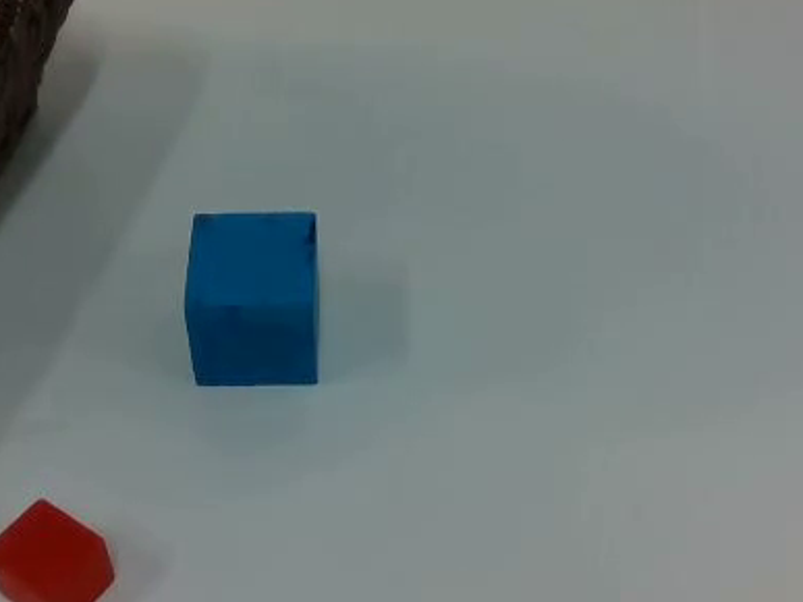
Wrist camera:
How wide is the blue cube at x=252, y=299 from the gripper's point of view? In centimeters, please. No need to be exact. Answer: approx. 5 cm
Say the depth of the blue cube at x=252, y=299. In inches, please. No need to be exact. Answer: approx. 18 in
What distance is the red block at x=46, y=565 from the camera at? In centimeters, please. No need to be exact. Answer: approx. 43 cm
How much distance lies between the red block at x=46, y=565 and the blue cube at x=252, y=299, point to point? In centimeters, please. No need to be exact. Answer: approx. 12 cm
